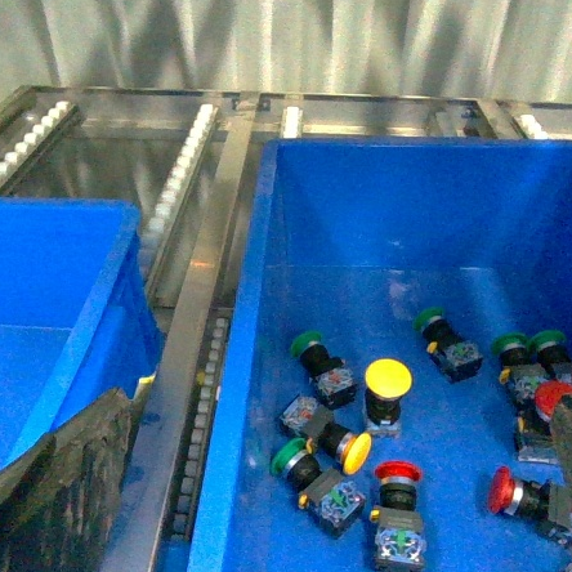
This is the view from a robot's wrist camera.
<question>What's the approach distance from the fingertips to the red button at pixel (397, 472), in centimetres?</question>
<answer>~21.4 centimetres</answer>
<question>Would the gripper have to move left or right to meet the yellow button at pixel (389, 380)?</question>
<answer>right</answer>
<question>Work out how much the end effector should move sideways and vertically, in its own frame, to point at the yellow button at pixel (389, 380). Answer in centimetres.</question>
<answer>right: 8.1 centimetres and down: 22.8 centimetres</answer>
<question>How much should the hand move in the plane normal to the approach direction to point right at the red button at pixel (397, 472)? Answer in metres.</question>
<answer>right: 0.081 metres and down: 0.269 metres</answer>
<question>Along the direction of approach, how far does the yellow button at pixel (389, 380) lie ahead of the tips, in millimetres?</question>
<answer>~282 millimetres</answer>
